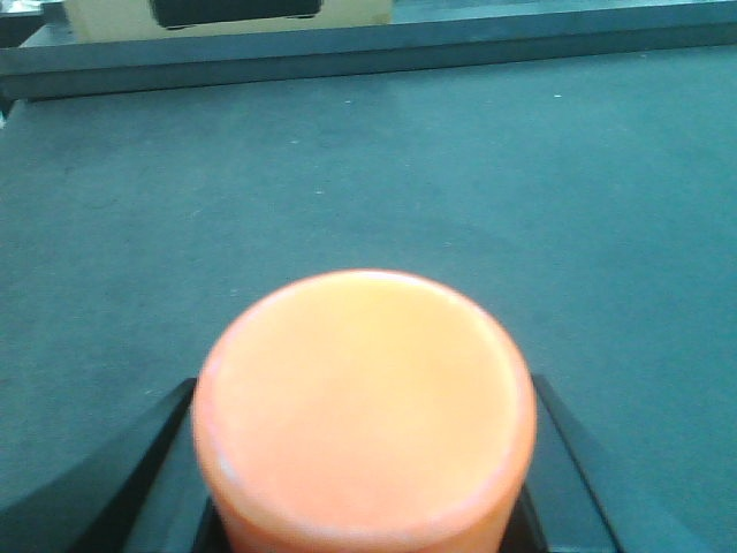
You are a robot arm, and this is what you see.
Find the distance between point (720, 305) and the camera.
555 mm
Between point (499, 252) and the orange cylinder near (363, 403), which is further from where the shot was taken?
point (499, 252)
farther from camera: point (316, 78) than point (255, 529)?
yep
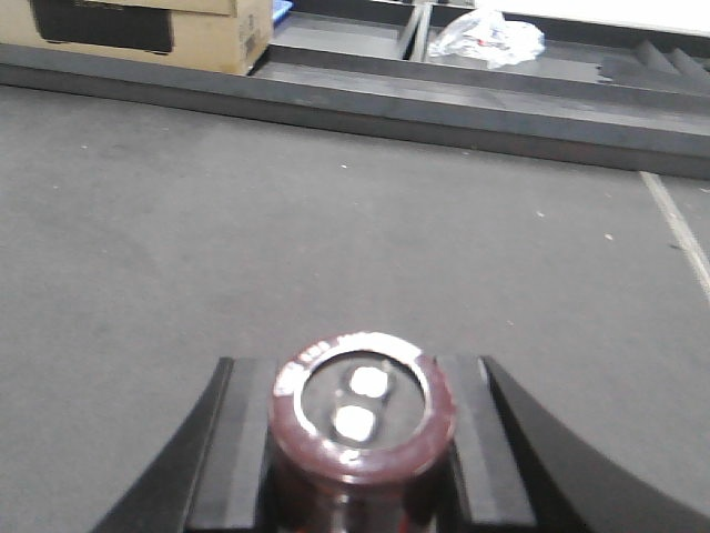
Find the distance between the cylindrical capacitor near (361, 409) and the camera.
92 mm
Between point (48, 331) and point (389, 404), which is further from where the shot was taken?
point (48, 331)
